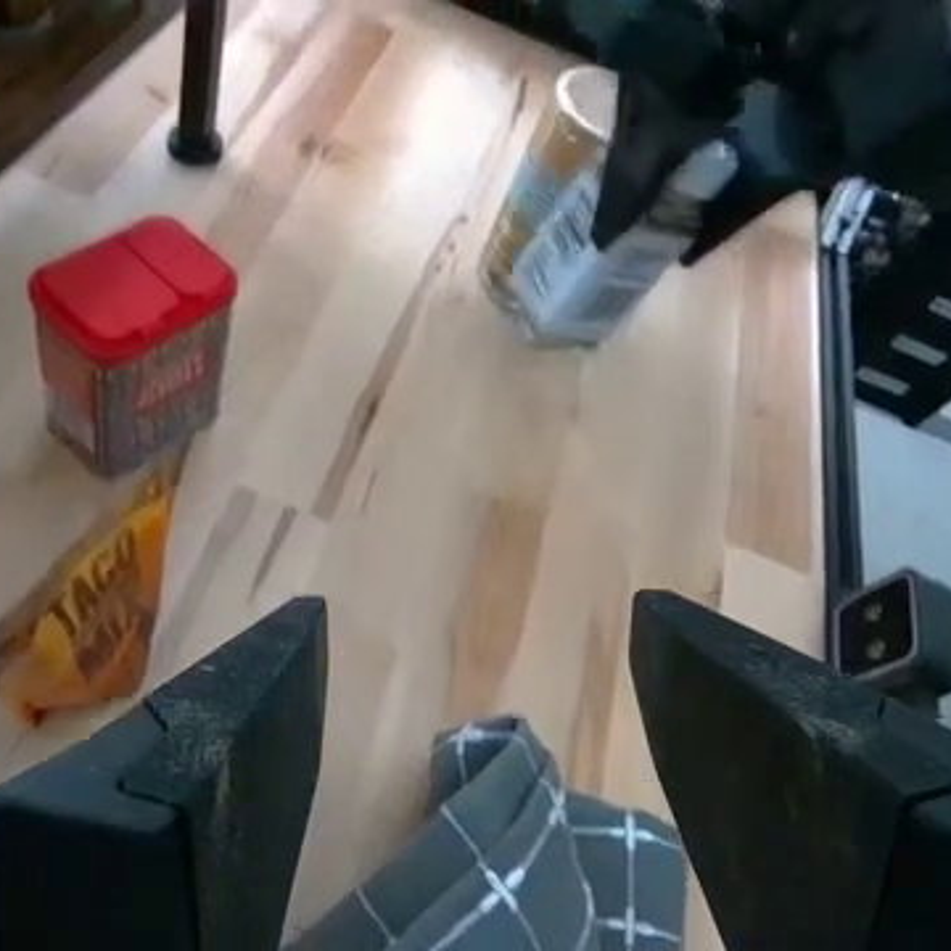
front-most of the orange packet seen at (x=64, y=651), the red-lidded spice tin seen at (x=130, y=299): orange packet
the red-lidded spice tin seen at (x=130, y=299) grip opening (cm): 8
